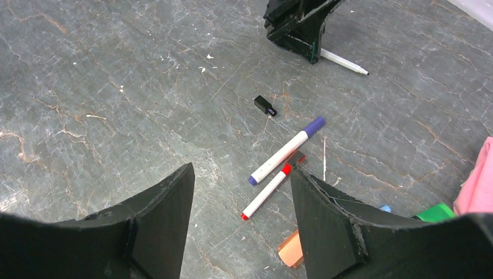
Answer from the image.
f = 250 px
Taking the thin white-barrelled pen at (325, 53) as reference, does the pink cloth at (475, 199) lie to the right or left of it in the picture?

right

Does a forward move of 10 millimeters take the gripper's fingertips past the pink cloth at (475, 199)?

no

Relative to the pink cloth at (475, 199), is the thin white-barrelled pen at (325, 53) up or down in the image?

up

